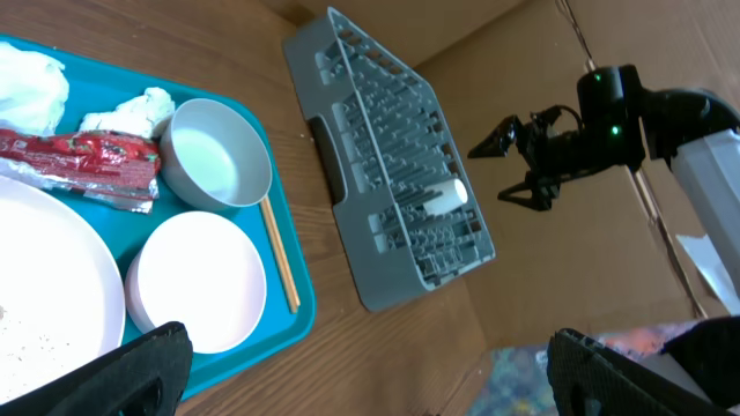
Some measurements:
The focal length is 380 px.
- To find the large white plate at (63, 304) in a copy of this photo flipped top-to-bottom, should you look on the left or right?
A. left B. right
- A. left
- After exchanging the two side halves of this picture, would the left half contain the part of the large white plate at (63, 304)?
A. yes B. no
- B. no
